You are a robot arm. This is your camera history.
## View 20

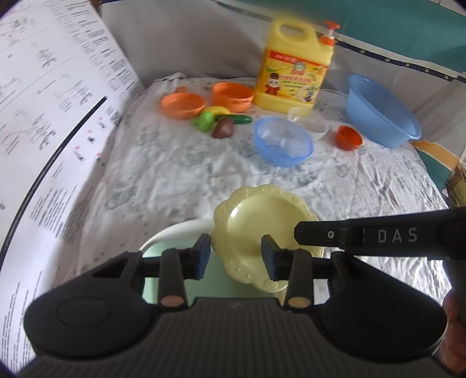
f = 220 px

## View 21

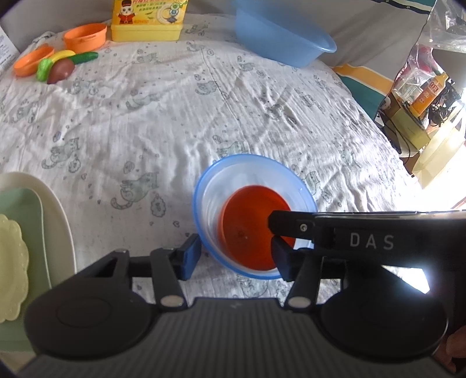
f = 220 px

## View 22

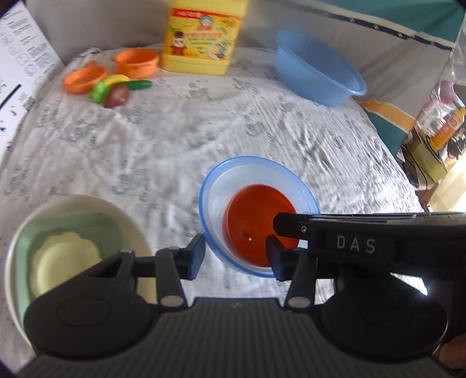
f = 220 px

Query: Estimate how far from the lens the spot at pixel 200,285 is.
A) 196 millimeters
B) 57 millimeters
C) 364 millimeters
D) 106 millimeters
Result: A
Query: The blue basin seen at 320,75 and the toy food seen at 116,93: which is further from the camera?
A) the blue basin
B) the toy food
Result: A
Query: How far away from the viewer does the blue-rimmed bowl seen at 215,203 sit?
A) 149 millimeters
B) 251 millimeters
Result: A
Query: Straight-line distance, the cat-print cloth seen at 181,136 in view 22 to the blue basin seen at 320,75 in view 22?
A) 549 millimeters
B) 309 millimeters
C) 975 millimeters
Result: B
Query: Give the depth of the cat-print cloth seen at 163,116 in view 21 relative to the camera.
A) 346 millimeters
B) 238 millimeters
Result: B
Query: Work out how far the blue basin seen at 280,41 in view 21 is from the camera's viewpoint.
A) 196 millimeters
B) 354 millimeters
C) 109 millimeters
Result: B
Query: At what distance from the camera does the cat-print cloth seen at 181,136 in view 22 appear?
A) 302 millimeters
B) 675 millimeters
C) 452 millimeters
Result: A
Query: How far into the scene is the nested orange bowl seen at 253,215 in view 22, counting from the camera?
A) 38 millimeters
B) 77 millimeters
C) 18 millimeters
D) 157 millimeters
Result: D
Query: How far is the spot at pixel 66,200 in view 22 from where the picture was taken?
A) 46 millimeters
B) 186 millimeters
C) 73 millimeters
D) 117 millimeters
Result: B
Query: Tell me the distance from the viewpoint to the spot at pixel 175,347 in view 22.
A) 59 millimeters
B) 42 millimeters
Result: B
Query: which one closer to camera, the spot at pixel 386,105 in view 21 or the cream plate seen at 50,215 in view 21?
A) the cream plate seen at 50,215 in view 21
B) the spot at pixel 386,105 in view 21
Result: A
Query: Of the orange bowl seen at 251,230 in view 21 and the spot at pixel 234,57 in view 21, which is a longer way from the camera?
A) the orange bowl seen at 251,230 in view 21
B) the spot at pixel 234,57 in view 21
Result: B
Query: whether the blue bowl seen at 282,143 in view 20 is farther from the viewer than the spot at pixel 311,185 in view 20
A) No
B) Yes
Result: B
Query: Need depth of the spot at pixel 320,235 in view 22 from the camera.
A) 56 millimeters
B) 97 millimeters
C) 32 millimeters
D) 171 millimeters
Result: B
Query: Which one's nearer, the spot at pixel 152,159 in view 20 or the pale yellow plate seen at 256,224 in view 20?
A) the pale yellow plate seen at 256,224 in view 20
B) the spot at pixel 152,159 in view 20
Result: A
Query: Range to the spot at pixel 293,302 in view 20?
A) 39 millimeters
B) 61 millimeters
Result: B
